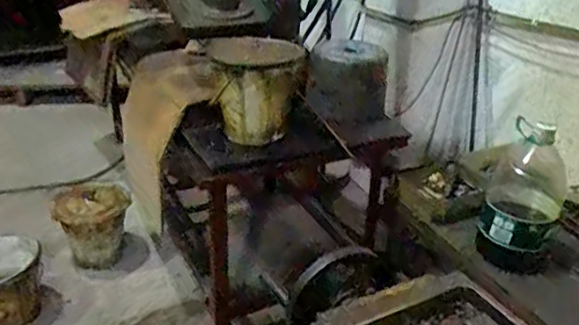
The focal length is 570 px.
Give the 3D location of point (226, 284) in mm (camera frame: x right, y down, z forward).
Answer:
(-221, 428, 1991)

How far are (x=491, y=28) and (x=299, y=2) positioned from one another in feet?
2.413

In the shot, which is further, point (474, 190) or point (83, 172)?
point (83, 172)

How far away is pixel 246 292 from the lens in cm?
202.8

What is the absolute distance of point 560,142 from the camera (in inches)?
72.89

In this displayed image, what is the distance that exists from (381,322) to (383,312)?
0.045ft

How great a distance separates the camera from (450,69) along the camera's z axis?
2223 millimetres

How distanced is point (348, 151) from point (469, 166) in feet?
1.327

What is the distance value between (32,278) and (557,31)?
6.148ft

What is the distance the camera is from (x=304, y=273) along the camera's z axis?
202.6cm

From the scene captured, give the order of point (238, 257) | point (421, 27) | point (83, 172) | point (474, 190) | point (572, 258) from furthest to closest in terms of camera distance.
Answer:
point (83, 172) > point (421, 27) > point (238, 257) > point (474, 190) > point (572, 258)

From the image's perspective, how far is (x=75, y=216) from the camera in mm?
2040

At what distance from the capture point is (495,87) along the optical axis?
207.7 cm

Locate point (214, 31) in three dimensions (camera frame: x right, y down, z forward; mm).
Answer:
(-255, -446, 1925)

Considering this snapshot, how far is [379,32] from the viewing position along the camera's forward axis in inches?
94.76

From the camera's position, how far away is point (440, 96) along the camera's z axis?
88.96 inches

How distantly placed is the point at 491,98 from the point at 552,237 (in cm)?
83.0

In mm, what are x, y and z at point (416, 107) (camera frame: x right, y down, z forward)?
(512, -221, 2285)

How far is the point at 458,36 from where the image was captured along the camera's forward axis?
2.167 metres

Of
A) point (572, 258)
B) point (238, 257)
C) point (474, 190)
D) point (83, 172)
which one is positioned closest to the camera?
point (572, 258)

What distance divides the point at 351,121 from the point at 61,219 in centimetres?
108.7

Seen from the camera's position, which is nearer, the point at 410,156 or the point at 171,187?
the point at 171,187

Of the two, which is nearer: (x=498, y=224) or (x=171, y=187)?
(x=498, y=224)
